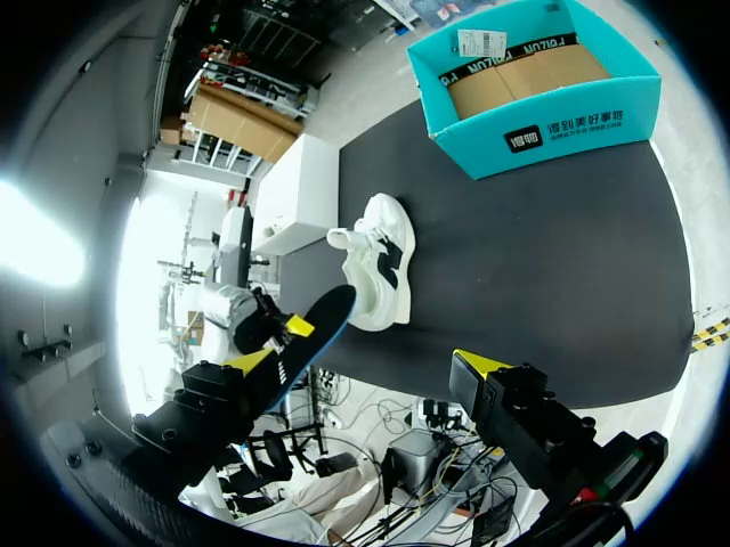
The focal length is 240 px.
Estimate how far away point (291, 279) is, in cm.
87.1
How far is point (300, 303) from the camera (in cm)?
80.5
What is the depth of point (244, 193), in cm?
488.0
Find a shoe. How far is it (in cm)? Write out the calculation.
Location: (381, 242)
Endpoints: (344, 271), (412, 253)
Size in pixels = √((412 − 344)² + (271 − 253)²) = 70 px
True size ≈ 14.1 cm
Depth = focal length × true size ÷ size in pixels = 240 × 14.1 ÷ 70 = 48.3 cm
